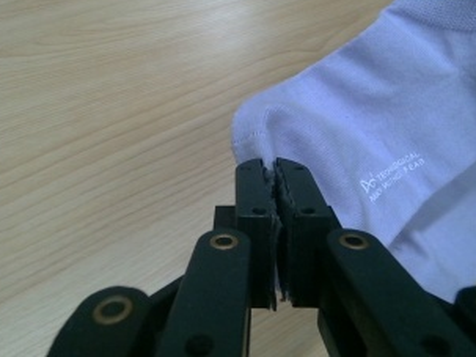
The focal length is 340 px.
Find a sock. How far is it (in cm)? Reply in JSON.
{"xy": [435, 87], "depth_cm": 15.3}
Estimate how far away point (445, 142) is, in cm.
15.1
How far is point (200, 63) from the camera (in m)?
0.258
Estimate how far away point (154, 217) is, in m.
0.193
